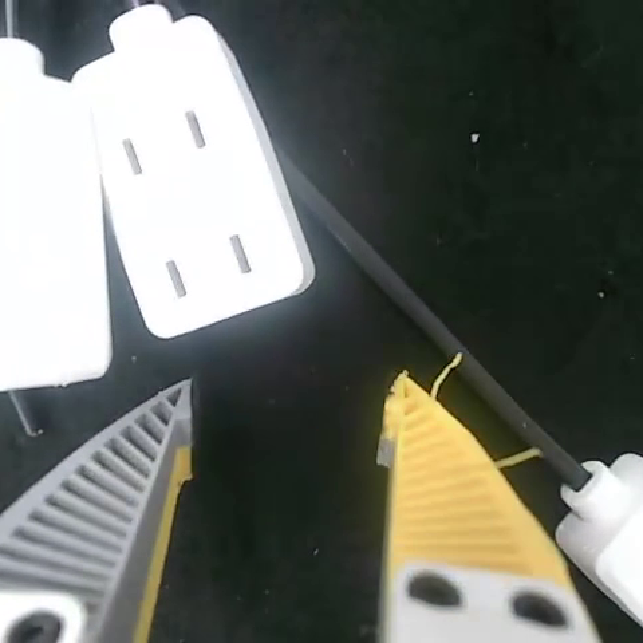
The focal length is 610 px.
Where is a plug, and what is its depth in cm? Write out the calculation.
Pixel: (631, 529)
Edges: (630, 454), (630, 615)
Span in pixels = 615 - 454 = 161 px
Actual span ≈ 3.4 cm
Distance = focal length * actual span / span in pixels = 610 * 3.4 / 161 = 12.9 cm
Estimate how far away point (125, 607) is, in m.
0.082
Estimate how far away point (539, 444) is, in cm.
13.5
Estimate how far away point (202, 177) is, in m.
0.103
